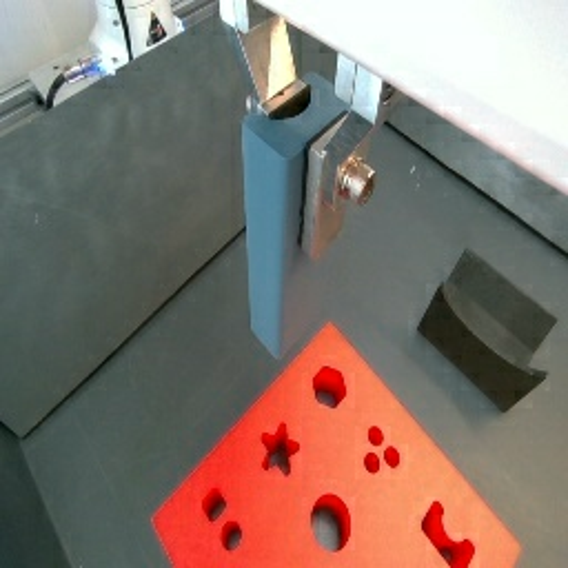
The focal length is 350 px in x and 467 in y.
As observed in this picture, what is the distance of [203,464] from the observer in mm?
322

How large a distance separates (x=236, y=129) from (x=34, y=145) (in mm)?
240

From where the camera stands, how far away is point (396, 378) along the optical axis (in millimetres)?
414

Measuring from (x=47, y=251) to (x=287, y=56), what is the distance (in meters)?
0.352

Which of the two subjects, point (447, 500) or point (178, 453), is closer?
point (447, 500)

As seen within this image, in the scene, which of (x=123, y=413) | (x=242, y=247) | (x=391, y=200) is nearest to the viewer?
(x=123, y=413)

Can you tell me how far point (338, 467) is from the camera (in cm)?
32.2

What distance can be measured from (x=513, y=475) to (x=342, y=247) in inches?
11.13

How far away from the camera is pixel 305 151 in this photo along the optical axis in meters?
0.123

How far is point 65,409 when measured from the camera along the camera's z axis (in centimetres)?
39.3

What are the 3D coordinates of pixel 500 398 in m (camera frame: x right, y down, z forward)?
(0.253, 0.095, 0.390)

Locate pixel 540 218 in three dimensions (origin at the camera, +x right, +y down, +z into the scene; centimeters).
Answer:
(38.4, -7.4, 50.2)

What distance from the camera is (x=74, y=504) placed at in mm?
351

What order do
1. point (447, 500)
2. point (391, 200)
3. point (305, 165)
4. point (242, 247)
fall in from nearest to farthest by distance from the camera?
point (305, 165) < point (447, 500) < point (242, 247) < point (391, 200)

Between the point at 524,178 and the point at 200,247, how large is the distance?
0.475 meters

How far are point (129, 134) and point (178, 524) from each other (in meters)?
0.325

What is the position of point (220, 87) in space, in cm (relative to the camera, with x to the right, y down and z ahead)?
(-7.7, -20.2, 46.9)

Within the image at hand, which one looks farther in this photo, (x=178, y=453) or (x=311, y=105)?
(x=178, y=453)

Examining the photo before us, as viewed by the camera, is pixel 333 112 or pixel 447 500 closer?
pixel 333 112

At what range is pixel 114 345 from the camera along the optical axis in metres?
0.418

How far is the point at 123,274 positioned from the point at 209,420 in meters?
0.168

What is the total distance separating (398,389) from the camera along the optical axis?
1.338 ft

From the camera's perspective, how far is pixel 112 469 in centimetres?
36.6
